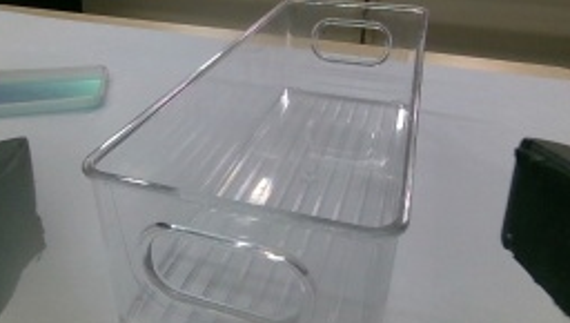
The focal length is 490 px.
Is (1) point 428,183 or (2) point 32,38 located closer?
(1) point 428,183

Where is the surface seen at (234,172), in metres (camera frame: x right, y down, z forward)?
(-0.030, 0.006, 0.280)

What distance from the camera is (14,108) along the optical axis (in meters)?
0.337

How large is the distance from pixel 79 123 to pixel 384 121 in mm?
213

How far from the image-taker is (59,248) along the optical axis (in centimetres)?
22.0

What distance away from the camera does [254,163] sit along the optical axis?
0.960 ft

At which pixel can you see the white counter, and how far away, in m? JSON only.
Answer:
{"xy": [475, 132], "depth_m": 0.337}

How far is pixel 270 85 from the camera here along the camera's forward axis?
34.0 centimetres

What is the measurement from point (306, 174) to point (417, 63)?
0.088m

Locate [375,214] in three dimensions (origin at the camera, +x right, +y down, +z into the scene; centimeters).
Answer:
(4.5, 2.7, 25.7)

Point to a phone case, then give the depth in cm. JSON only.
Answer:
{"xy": [25, 92], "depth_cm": 36.4}

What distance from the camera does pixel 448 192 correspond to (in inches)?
10.84

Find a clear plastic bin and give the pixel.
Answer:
(277,190)

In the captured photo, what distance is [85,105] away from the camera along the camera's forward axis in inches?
13.82

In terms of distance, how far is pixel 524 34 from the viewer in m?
1.467

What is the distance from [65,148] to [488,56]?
1472 mm

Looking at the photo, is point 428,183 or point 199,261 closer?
point 199,261

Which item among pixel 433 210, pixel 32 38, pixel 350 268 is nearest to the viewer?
pixel 350 268

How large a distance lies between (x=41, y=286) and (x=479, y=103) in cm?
31.8

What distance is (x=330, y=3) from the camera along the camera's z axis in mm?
345
